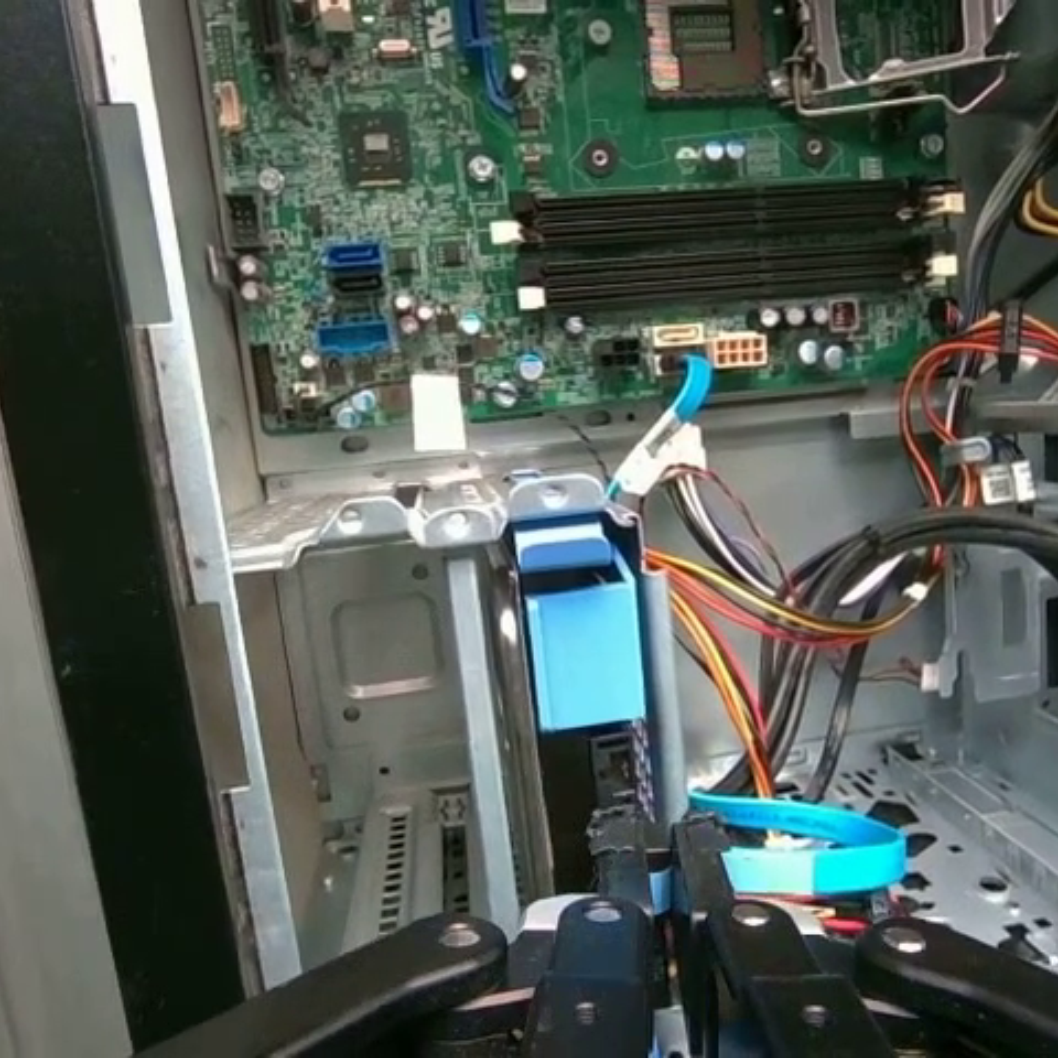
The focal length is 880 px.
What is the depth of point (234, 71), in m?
0.27
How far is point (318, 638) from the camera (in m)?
0.31
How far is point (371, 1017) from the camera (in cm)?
9.3
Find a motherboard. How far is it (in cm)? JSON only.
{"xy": [538, 199], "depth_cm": 28.1}
